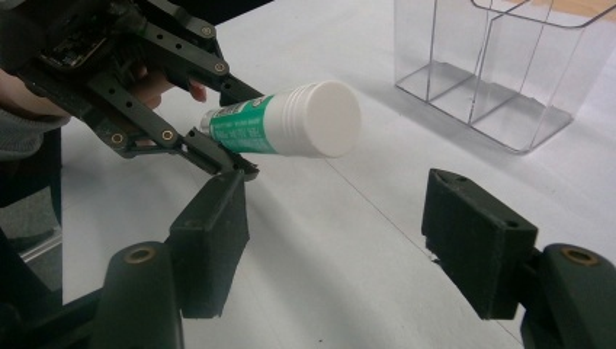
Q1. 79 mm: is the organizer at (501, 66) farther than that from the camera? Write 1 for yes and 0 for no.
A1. 1

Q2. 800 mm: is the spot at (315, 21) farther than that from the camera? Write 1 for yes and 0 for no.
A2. 0

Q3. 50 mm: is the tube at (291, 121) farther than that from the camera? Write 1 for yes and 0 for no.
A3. 1

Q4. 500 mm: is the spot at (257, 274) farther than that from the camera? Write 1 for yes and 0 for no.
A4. 0

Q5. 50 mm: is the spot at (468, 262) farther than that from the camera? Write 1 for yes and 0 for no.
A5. 1

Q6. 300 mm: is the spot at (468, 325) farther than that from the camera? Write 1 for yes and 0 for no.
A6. 0

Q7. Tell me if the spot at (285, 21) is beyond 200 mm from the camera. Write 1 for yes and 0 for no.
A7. 1

